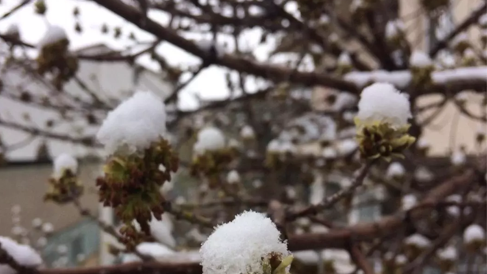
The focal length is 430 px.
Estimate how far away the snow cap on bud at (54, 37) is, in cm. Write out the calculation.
Edges: (38, 44), (67, 36)
Physical size ≈ 2.3 cm
Size in the image = √((67 - 38)² + (44 - 36)²) = 30 px
Distance from the camera = focal length · physical size / size in the image = 430 · 2.3 / 30 = 33.0 cm
